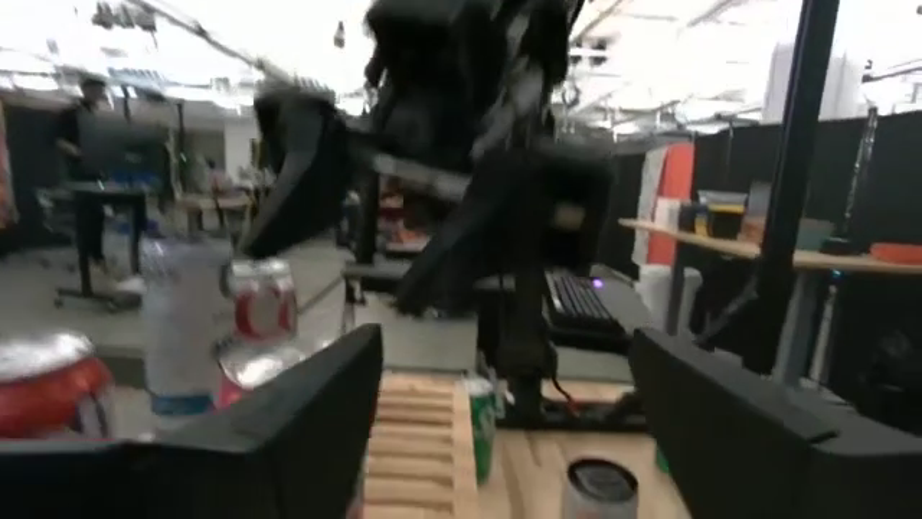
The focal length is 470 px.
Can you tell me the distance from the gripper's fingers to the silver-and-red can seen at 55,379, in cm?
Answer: roughly 19.2 cm
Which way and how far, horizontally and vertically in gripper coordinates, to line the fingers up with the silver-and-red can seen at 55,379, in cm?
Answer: 17.4 cm left, then 5.1 cm down
